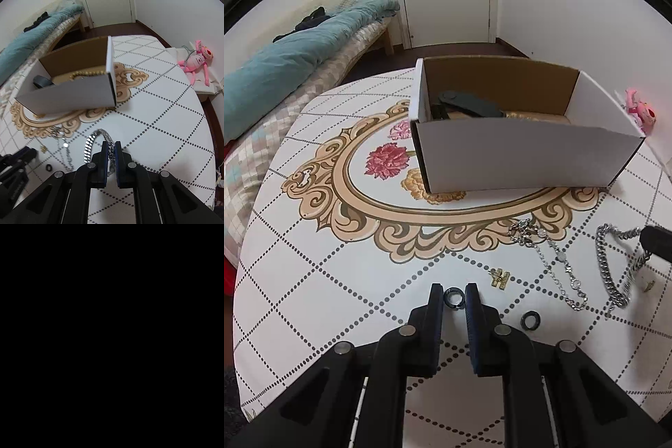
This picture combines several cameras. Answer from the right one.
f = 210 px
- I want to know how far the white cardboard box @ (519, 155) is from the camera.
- 13.3cm
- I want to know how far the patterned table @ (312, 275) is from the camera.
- 14.2cm
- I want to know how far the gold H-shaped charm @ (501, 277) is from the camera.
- 13.6cm
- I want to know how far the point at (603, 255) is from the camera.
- 13.6cm
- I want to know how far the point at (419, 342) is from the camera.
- 7.1cm
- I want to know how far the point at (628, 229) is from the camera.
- 14.5cm
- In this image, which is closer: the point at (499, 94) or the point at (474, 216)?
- the point at (474, 216)
